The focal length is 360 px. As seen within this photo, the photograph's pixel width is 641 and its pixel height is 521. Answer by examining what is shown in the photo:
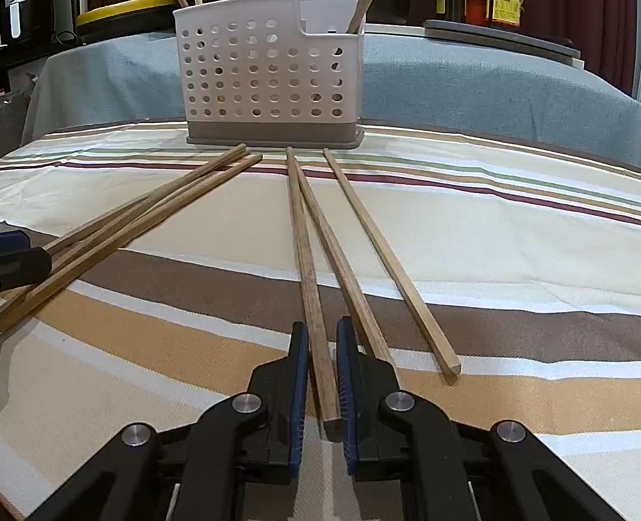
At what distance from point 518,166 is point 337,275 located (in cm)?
24.0

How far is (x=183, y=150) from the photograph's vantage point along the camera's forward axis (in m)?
0.34

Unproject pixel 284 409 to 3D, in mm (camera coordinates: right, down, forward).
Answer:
(-8, 35, 79)

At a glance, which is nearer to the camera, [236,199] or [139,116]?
[236,199]

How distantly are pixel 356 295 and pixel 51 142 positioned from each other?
22.91 inches

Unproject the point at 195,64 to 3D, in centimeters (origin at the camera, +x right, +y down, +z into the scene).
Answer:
(-12.5, -19.4, 30.5)

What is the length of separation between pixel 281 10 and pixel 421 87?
0.935 feet

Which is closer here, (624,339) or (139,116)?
(624,339)

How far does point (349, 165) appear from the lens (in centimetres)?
28.7

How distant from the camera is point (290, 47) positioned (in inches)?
10.85

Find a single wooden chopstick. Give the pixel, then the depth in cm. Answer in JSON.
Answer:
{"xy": [308, 260], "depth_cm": 17.5}

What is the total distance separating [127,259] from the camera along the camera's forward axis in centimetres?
18.2

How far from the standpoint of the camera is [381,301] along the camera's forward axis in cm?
15.5

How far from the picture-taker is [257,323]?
5.72 inches

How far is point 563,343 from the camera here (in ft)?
0.41

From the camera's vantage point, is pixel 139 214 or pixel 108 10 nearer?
pixel 139 214

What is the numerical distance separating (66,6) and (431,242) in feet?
4.41

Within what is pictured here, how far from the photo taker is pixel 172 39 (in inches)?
23.66
